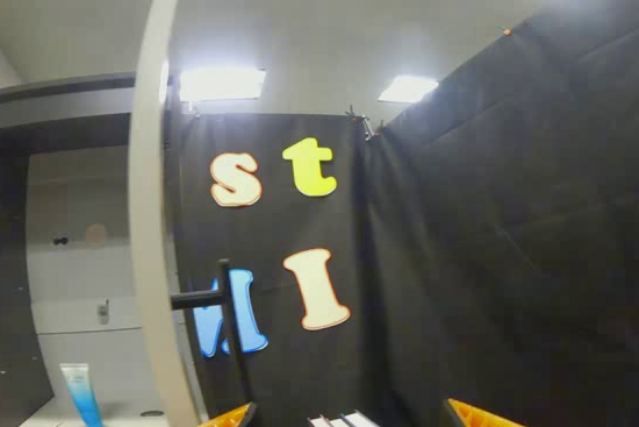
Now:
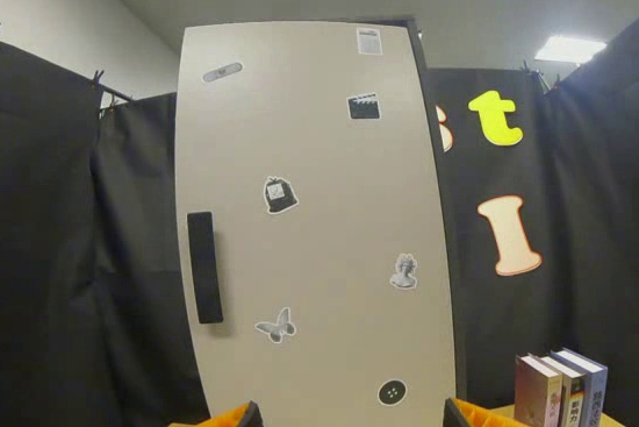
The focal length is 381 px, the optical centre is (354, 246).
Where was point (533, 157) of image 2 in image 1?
[347, 207]
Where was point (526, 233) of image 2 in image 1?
[334, 286]
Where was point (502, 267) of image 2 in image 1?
[309, 321]
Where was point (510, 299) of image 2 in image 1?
[319, 355]
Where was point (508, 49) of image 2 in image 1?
[347, 92]
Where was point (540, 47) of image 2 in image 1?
[385, 87]
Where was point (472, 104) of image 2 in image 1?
[286, 152]
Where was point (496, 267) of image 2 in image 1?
[303, 321]
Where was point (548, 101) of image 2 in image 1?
[368, 148]
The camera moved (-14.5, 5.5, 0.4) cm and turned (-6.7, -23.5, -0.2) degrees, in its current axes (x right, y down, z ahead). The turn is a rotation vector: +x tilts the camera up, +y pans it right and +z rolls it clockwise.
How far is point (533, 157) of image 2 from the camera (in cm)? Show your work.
In image 1: (347, 207)
Lens distortion: too large to triangulate
Depth by eye ≈ 131.8 cm
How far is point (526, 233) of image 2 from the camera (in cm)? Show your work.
In image 1: (334, 286)
Lens distortion: too large to triangulate
Depth by eye ≈ 126.3 cm
